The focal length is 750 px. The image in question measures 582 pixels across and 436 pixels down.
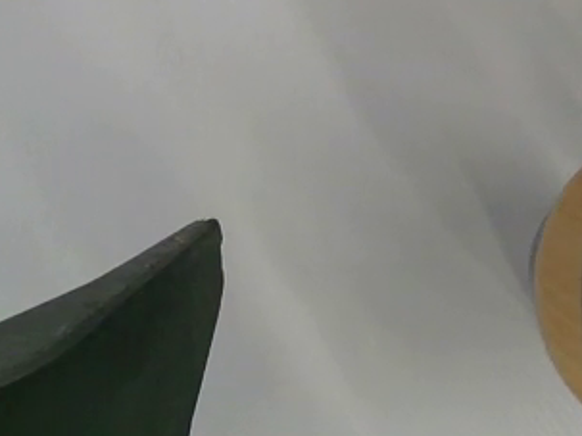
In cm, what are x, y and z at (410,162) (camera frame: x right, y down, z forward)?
(6.5, -3.0, 40.3)

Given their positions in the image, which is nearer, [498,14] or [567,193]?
[567,193]

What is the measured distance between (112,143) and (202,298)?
306 mm

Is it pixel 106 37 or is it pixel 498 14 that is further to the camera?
pixel 106 37

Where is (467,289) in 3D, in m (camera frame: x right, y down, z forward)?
(0.094, 0.038, 0.393)

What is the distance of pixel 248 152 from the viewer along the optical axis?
0.419 m

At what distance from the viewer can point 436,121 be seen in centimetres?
40.1

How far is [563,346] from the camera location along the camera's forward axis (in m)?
0.253

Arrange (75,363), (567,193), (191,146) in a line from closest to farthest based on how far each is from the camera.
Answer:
1. (75,363)
2. (567,193)
3. (191,146)

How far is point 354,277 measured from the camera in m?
0.405

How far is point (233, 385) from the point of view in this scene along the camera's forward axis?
1.358 ft

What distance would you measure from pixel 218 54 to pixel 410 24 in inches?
4.27

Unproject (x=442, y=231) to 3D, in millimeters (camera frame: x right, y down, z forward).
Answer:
(81, 7, 398)

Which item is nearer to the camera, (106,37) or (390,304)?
(390,304)

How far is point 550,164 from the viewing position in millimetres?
388

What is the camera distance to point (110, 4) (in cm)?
43.8

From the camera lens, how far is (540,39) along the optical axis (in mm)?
393

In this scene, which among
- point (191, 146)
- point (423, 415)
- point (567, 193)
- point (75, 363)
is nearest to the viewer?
point (75, 363)

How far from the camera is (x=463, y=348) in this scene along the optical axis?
1.287 feet

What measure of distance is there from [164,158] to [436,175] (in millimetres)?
149

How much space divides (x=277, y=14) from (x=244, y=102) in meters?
0.053

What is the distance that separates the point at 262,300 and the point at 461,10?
0.192 m

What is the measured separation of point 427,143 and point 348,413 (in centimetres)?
14.8
